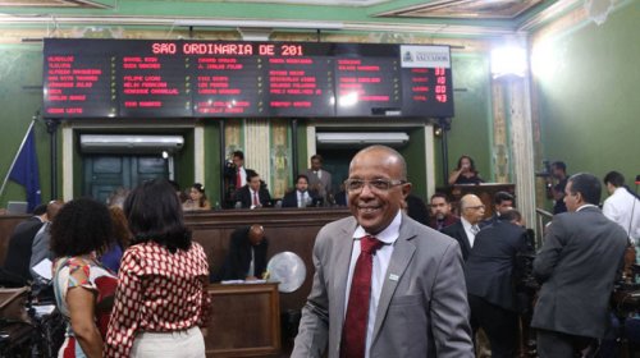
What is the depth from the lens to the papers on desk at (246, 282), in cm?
519.5
